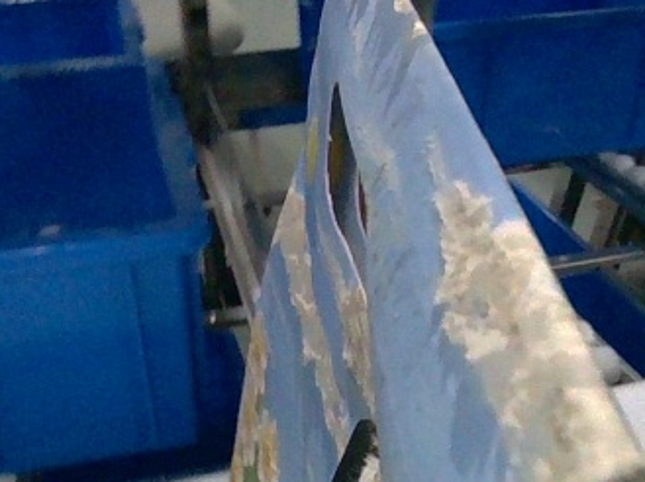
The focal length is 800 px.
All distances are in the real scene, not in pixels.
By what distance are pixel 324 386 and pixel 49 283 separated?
31.6 cm

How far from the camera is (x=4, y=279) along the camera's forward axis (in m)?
0.40

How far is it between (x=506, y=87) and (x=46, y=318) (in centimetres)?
57.3

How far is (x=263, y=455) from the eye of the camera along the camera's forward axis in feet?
0.58

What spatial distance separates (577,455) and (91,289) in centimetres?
38.9

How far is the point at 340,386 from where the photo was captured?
0.392 ft

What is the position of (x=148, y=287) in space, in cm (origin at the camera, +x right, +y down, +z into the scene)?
(-9.5, 2.5, 42.7)

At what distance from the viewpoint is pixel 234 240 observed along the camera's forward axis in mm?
721

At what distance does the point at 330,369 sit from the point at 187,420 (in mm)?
378

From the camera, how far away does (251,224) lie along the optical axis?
0.74m

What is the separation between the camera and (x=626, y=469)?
5.2 cm

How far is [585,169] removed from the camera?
3.072ft

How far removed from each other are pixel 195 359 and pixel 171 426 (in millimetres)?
50

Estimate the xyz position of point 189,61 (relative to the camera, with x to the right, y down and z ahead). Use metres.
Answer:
(-0.166, -0.224, 0.991)

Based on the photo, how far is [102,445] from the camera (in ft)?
1.55

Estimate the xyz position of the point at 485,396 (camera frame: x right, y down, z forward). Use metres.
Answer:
(0.013, 0.013, 0.065)

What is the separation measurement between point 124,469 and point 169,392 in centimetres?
6.5

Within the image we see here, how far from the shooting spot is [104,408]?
1.507ft
